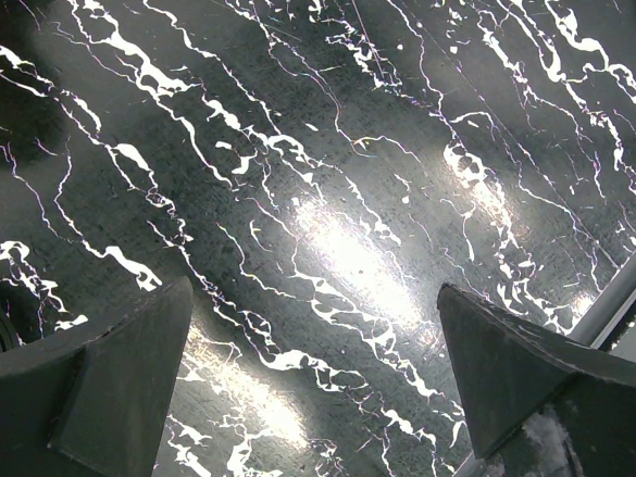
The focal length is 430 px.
more distant of pixel 553,276 / pixel 42,473: pixel 553,276
farther one between pixel 269,237 and pixel 147,383: pixel 269,237
lens-to-pixel 251,46 distance: 12.7 in
pixel 334,91 z-depth: 13.2 in
pixel 84,187 camera distance: 11.7 in
